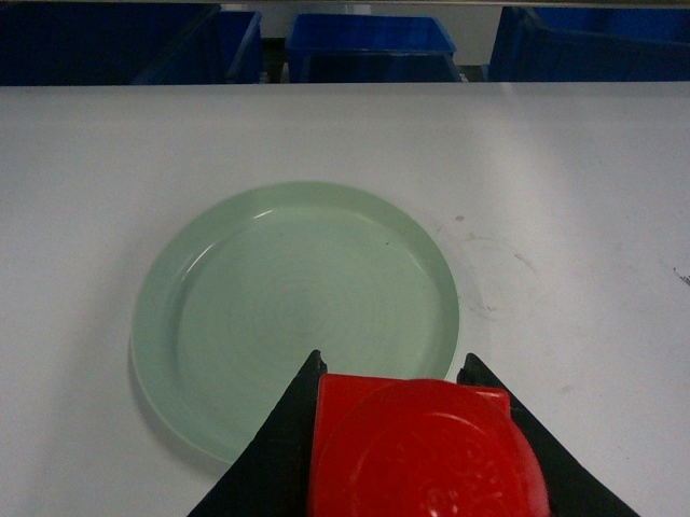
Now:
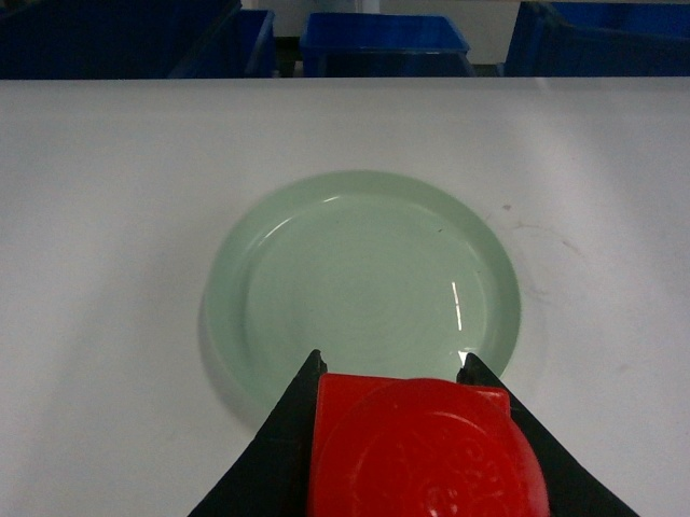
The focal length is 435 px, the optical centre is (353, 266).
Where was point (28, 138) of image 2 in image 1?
out of view
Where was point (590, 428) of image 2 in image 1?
hidden
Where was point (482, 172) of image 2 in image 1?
[437, 182]
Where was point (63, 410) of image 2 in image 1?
out of view
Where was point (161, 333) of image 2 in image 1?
[89, 352]
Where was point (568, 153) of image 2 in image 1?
[529, 161]
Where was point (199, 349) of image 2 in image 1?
[127, 369]
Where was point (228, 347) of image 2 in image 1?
[151, 368]
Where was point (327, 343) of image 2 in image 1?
[262, 364]
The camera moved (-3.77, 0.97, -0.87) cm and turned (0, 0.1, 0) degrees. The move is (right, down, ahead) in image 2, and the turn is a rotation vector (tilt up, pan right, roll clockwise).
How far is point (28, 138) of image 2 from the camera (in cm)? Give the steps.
Same point in image 1: out of view, so can't triangulate
Depth ≈ 35.3 cm
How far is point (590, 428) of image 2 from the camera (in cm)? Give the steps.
Same point in image 1: hidden, so can't triangulate
Depth ≈ 22.9 cm
